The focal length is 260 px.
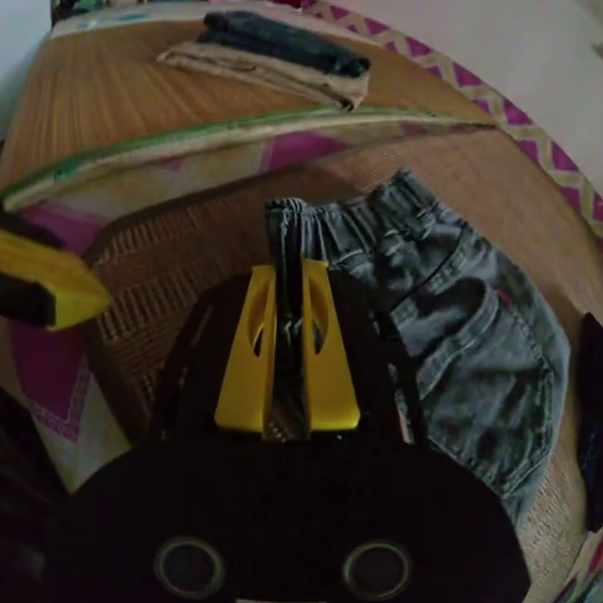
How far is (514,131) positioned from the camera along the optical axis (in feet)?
4.606

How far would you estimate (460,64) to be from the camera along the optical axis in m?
1.401

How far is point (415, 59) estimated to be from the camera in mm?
1594

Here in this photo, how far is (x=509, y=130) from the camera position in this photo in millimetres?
1423

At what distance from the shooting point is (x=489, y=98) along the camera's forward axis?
1404 millimetres
